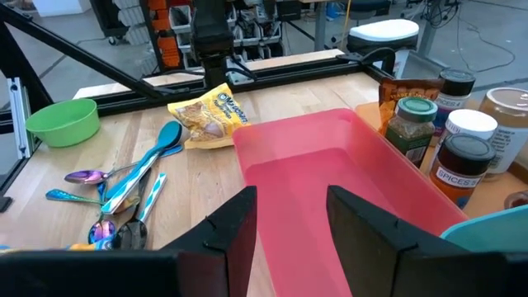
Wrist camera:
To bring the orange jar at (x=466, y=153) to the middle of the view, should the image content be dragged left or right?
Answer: left
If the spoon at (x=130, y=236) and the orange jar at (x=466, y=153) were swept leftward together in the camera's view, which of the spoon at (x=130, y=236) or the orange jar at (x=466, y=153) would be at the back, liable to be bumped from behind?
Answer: the orange jar
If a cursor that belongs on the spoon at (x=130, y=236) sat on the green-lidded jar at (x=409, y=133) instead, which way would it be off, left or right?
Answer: right
